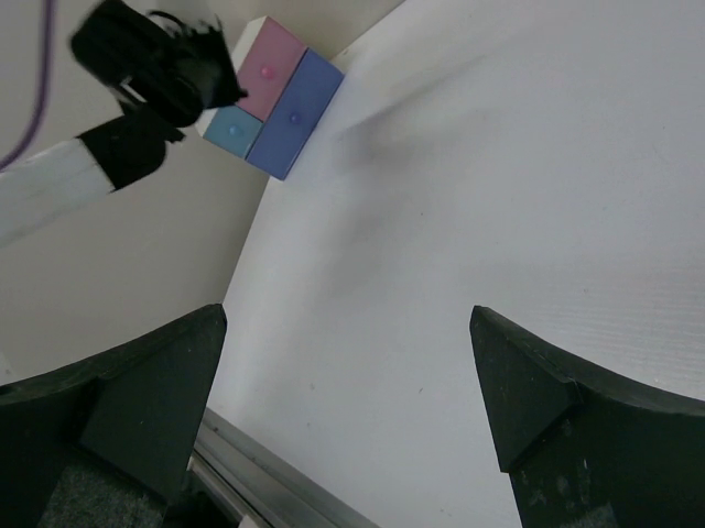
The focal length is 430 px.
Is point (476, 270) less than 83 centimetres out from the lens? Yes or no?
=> Yes.
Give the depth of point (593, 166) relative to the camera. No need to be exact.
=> 31 centimetres.
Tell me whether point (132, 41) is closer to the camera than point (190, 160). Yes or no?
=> Yes.
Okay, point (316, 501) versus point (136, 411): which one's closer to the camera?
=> Point (136, 411).
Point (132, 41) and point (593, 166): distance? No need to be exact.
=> 41 centimetres.
